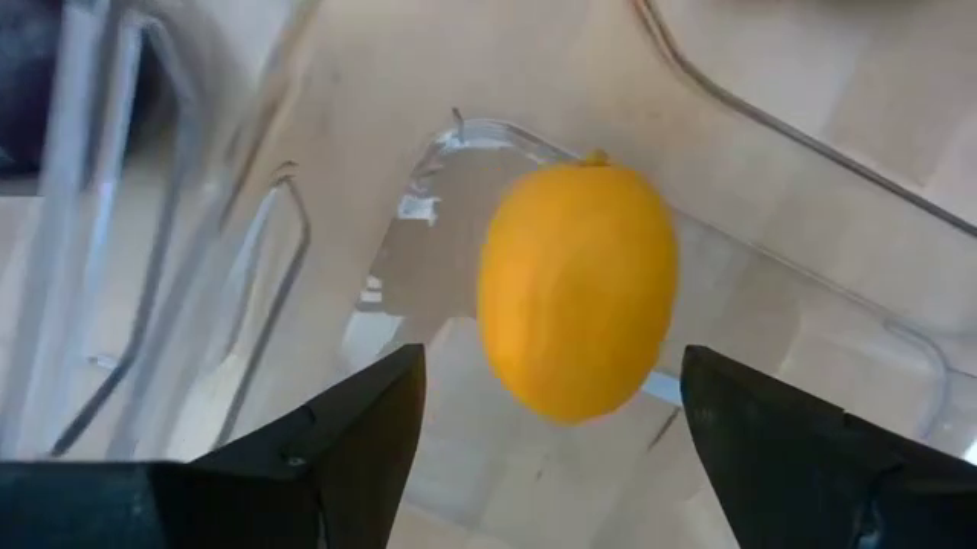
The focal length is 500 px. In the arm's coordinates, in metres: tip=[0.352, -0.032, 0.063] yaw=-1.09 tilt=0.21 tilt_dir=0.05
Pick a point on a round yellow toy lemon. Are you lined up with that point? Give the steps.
Round yellow toy lemon: at (580, 290)
Where the gripper would land: (519, 332)
Offset right in the picture ≈ 0.016 m
Offset up in the picture ≈ 0.012 m
Picture right, in the arm's axes = (cos(yaw), sin(yaw)) = (cos(-1.09), sin(-1.09)) = (0.462, -0.887)
Picture up, in the arm's axes = (-sin(yaw), cos(yaw)) = (0.887, 0.462)
Move = offset right · picture right + offset up · picture up = 0.016 · (0.462, -0.887) + 0.012 · (0.887, 0.462) = (0.018, -0.009) m
New position = tip + move = (0.352, -0.032) + (0.018, -0.009) = (0.370, -0.041) m
Distance to move = √(0.018² + (-0.009)²) = 0.02012 m
Lined up (within 0.02 m)? 0.02012 ≥ 0.02, so no
